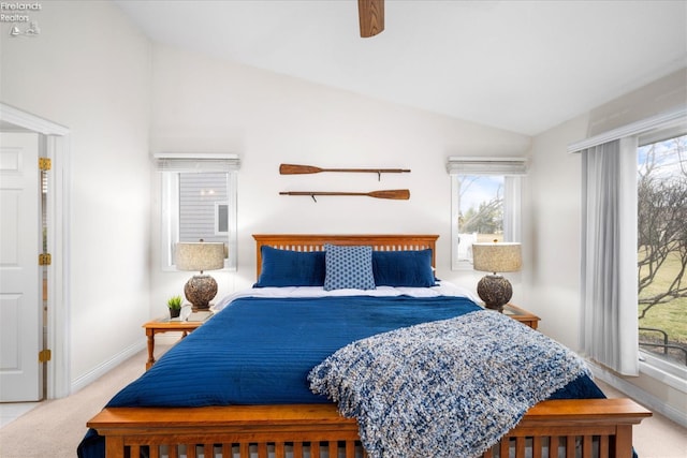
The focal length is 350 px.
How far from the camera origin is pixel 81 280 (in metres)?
2.85

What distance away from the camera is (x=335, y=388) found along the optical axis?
1.39 m

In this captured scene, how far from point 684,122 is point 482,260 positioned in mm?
1710

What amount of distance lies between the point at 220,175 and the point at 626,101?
3782 millimetres

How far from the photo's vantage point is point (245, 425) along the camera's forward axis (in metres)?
1.32

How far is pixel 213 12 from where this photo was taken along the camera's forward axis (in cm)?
305

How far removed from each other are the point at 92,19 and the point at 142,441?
331cm

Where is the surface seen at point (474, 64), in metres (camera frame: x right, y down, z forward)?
(1.07, -1.34, 2.87)

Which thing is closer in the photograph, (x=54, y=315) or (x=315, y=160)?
(x=54, y=315)

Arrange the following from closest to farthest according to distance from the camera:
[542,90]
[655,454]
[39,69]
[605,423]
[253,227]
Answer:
[605,423] → [655,454] → [39,69] → [542,90] → [253,227]

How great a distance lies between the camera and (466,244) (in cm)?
407

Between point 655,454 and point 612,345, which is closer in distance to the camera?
point 655,454

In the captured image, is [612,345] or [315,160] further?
[315,160]

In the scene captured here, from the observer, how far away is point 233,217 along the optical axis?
3.88 metres

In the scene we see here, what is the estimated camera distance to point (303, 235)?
12.4 ft

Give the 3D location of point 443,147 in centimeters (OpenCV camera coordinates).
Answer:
(113, -91, 395)

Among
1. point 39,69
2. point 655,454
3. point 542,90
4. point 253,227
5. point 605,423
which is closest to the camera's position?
point 605,423

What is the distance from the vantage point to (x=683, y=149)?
2.42 meters

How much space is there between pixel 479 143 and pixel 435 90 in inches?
34.9

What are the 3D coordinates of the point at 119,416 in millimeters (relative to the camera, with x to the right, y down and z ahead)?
(-846, 710, 1333)

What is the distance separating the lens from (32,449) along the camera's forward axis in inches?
80.7

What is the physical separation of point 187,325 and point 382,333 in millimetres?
1972

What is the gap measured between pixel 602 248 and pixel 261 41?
137 inches
